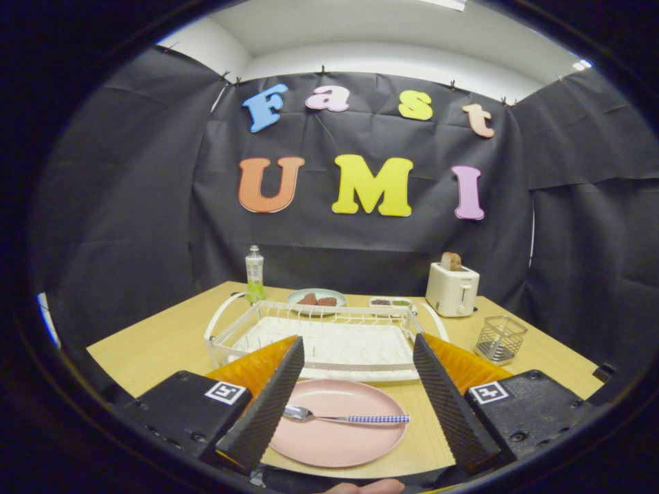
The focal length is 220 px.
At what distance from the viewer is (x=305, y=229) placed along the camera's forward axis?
939mm

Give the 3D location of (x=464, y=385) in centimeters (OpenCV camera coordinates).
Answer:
(5.8, 7.3, 6.7)

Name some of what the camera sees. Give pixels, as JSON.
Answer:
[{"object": "table", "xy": [156, 343]}]

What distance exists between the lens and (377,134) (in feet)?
3.04

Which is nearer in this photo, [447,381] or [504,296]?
[447,381]

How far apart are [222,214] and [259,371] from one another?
99.7 centimetres

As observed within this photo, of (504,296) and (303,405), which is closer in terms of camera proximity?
(303,405)

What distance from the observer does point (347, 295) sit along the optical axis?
2.822 ft

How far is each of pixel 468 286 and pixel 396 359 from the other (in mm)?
365

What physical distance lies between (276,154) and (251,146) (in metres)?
0.16

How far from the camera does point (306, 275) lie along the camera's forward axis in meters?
0.94

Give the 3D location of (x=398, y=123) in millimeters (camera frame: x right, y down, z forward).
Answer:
(323, -728, 921)

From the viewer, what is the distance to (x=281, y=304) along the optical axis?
1.750 feet

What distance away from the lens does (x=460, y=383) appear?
0.226 feet

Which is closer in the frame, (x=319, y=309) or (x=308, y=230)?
(x=319, y=309)

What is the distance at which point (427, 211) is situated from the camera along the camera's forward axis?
0.92m

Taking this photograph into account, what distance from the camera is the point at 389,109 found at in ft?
3.02

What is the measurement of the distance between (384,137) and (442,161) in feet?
1.05
